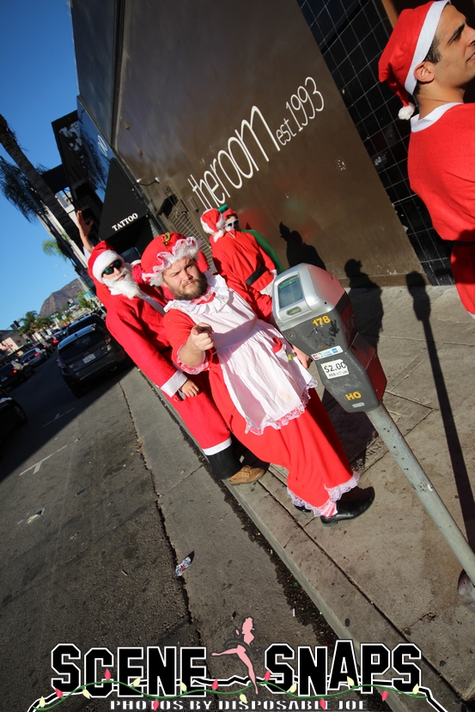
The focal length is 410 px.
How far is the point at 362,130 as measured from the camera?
4254 mm

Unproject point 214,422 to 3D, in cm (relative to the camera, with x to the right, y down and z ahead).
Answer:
(-18, 53, 324)

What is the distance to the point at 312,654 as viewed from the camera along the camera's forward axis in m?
2.04

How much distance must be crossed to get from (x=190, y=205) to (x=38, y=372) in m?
22.8

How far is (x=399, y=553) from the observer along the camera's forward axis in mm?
2143

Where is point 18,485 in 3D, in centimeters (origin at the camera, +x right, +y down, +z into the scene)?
(-347, 205, 651)

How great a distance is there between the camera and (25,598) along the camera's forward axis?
3.65 meters

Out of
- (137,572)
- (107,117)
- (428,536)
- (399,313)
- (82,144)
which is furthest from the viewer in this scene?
(82,144)

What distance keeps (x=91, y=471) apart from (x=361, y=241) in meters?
4.69

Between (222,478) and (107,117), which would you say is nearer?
(222,478)

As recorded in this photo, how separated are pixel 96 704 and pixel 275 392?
204cm

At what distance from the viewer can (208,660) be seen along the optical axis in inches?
89.3

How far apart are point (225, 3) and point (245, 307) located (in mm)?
4961

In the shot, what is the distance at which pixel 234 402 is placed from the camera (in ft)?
7.51

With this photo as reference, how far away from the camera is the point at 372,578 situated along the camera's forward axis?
2.11m

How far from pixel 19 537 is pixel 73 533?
1035 mm

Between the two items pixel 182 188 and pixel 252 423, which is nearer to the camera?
pixel 252 423

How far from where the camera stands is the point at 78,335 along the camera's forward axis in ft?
34.0

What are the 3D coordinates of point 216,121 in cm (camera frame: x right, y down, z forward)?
(-33, -380, 667)

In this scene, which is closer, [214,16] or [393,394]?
[393,394]

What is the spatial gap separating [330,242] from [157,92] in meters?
4.98

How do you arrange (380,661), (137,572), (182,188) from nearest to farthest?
(380,661) < (137,572) < (182,188)

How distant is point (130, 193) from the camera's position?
1127cm
